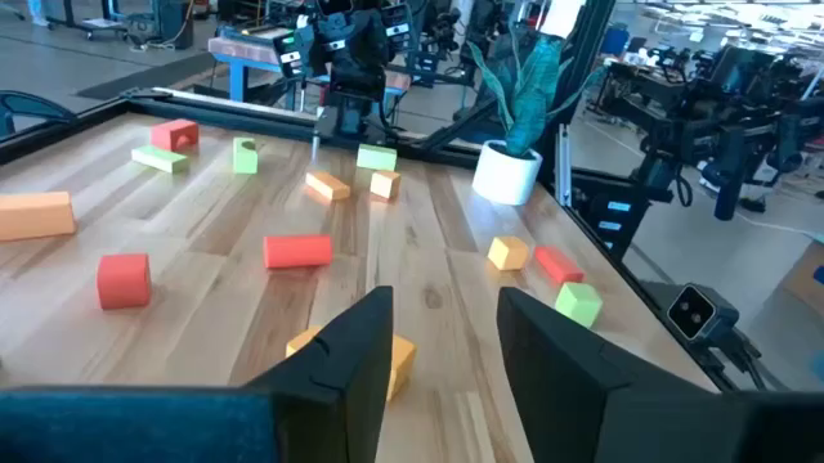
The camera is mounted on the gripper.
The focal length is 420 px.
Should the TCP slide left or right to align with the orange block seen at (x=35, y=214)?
It's left for the orange block seen at (x=35, y=214).
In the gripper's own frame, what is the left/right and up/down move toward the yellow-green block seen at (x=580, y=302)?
It's 14.7 cm right and 14.1 cm down in the gripper's frame.
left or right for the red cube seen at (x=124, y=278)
Pretty sure it's left.
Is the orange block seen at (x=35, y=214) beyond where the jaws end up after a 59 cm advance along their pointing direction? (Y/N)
N
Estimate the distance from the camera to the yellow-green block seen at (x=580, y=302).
I'd say 39.8 cm.
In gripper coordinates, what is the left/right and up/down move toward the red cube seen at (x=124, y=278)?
In gripper coordinates, pointing the fingers straight at the red cube seen at (x=124, y=278) calls for a shift of 22.5 cm left and 7.9 cm down.
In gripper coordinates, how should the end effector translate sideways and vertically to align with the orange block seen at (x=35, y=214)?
The in-plane displacement from the gripper axis to the orange block seen at (x=35, y=214) amounts to 33.8 cm left and 4.9 cm down.
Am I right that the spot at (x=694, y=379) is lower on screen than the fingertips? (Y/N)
Y.
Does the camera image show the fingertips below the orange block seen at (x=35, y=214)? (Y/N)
Y.
